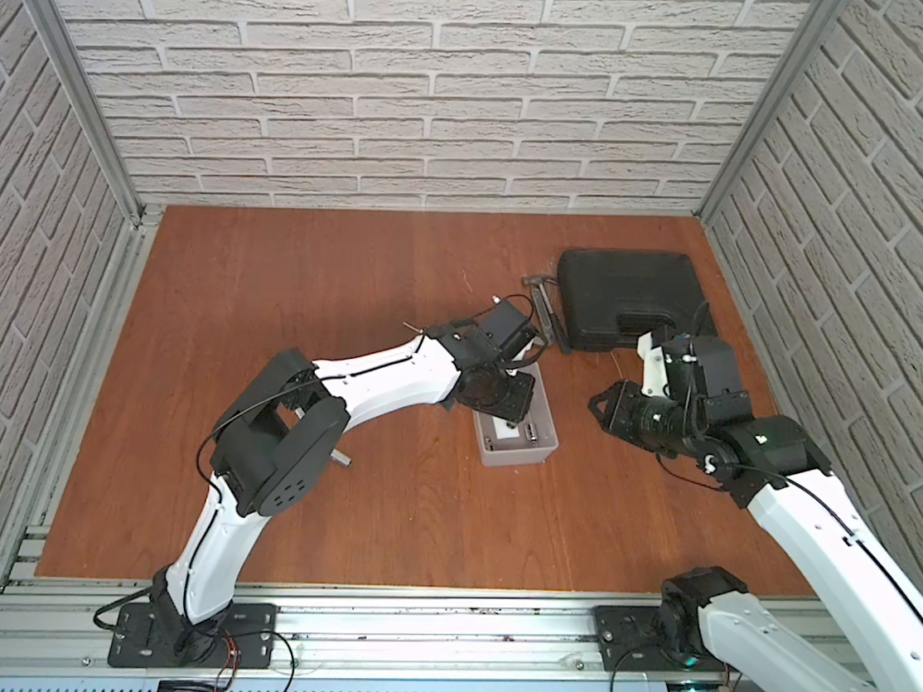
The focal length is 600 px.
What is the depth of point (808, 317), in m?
0.97
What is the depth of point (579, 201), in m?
1.26
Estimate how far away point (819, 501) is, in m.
0.49
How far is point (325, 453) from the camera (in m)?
0.52
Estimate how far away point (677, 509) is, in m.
0.86
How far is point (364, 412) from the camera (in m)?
0.57
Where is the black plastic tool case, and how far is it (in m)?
(598, 288), 1.052 m
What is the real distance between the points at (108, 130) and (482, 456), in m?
0.88
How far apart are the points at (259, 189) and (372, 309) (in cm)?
36.4
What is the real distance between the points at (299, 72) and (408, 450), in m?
0.65
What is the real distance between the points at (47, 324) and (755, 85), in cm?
125.6
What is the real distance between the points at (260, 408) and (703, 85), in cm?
94.5
